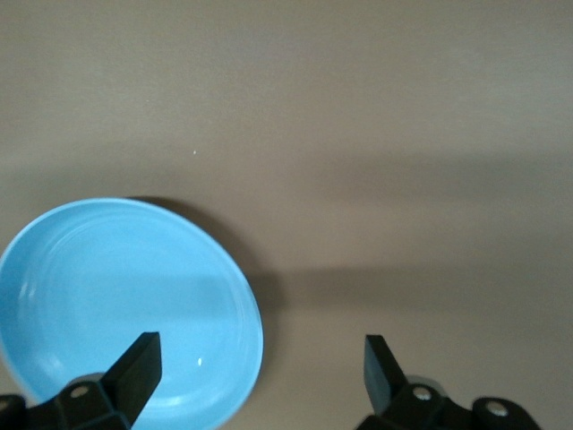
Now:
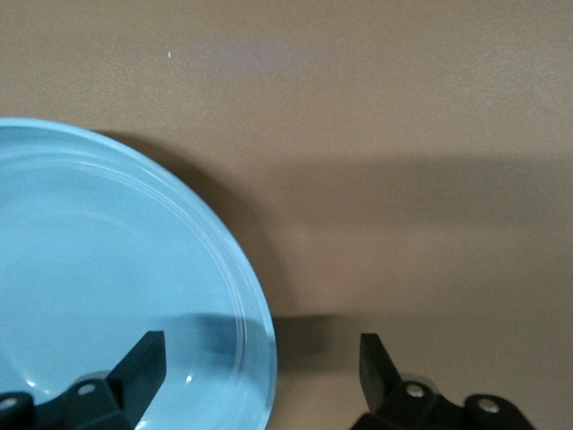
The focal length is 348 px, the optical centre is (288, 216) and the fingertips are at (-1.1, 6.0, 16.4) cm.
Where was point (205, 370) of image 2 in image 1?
[212, 353]
